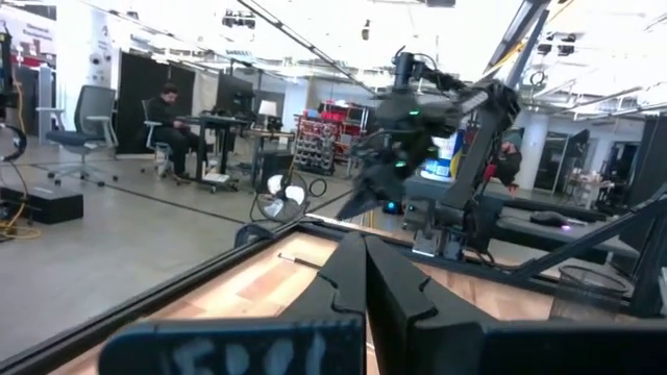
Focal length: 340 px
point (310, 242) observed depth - 57.0 centimeters
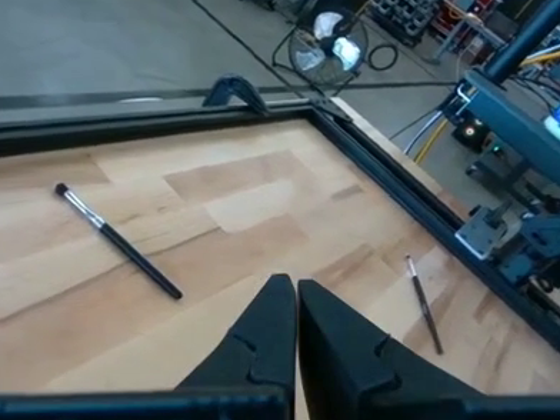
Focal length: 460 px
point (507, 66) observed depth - 95.1 centimeters
